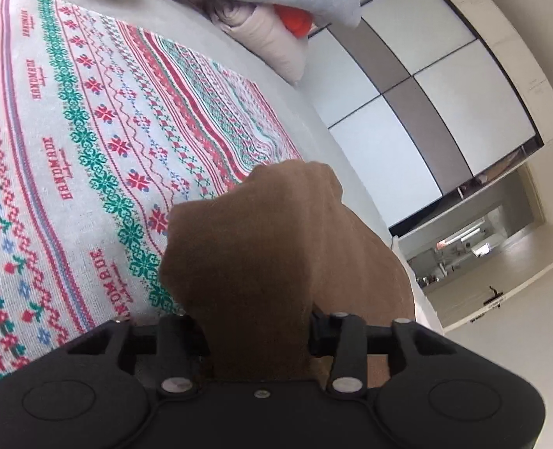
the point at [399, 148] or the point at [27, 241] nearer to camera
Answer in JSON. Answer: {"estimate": "point at [27, 241]"}
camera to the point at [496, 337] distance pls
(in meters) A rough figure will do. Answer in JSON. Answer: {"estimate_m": 1.4}
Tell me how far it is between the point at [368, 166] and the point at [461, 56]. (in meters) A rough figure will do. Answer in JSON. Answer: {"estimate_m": 1.2}
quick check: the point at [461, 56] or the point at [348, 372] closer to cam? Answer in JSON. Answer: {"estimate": "point at [348, 372]"}
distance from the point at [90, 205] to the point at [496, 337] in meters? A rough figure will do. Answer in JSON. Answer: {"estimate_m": 2.2}
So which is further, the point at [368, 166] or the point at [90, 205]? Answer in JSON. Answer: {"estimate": "point at [368, 166]"}
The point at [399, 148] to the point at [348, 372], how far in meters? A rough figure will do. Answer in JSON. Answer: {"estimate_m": 2.1}
